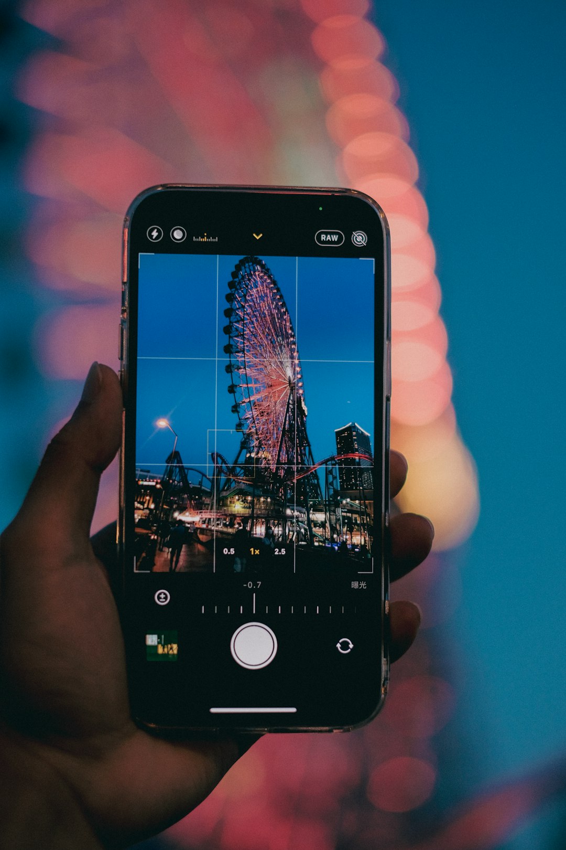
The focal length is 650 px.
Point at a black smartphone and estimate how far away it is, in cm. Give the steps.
Position in the image: (254, 456)
Edges: (254, 189), (254, 729)
Size in the image = 729 - 189 = 540 px
Actual size: about 16.3 cm
Depth = focal length * actual size / size in the image = 650 * 16.3 / 540 = 19.6 cm
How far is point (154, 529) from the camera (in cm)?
19.4
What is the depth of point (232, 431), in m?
0.20
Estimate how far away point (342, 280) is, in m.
0.20
